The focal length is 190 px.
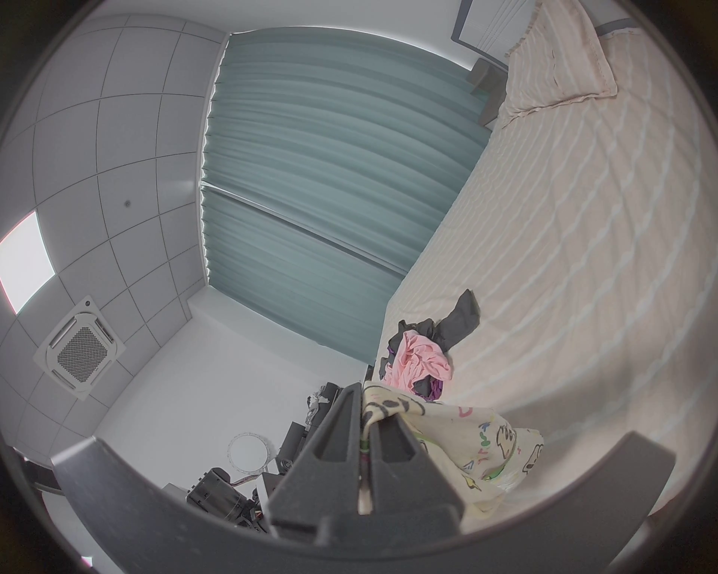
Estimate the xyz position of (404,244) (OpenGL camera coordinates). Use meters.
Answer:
(0.404, 0.373, -1.654)

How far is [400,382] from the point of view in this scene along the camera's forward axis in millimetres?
623

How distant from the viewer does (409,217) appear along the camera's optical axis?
59.48 inches

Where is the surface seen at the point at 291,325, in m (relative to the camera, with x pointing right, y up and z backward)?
(-0.949, -0.540, -2.642)

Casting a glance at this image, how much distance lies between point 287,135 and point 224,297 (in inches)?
96.48

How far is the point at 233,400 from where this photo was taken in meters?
2.013

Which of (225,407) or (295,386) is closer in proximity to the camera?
(225,407)

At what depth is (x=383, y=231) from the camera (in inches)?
64.23

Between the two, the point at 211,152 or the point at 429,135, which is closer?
the point at 429,135

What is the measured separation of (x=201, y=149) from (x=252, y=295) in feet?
6.428

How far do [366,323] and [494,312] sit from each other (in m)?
1.957

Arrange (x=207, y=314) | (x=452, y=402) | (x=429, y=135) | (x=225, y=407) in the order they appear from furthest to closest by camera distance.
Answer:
(x=207, y=314), (x=225, y=407), (x=429, y=135), (x=452, y=402)

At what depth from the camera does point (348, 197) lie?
5.018 feet

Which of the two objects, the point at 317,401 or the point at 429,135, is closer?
the point at 429,135

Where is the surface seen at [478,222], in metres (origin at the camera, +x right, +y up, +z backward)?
(0.490, 0.267, -0.692)

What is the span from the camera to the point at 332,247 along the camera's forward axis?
1827 mm

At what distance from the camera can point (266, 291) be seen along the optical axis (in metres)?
2.402

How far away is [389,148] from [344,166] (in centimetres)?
38.2

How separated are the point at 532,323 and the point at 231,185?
2444 mm

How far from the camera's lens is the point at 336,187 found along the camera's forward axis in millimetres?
1505

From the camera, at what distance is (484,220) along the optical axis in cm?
64.6

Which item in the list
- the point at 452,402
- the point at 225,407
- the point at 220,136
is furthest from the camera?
the point at 225,407

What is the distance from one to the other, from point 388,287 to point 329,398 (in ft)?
5.070
